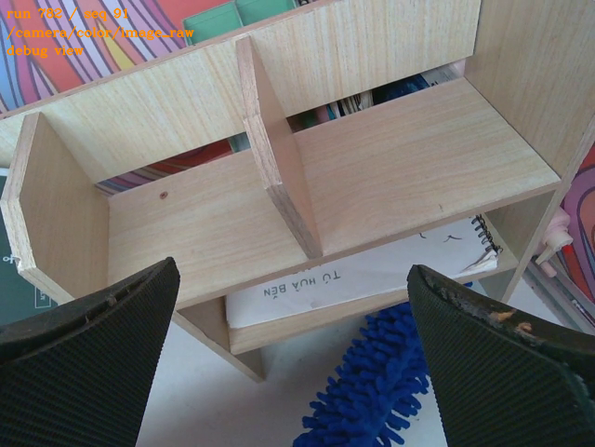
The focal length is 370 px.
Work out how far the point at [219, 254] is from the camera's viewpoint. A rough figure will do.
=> Looks like 30 cm.
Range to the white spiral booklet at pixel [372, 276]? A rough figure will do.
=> Roughly 38 cm.
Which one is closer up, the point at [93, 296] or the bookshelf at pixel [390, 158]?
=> The point at [93, 296].
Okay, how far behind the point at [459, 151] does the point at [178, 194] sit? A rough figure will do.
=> 5 cm farther.
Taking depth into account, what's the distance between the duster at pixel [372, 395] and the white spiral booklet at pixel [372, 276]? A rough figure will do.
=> The distance is about 11 cm.
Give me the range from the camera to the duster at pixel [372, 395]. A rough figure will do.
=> I'd say 34 cm.
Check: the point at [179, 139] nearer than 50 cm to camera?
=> yes
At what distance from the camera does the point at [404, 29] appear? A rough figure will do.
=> Its depth is about 30 cm.
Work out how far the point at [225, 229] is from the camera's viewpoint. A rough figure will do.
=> About 31 cm.
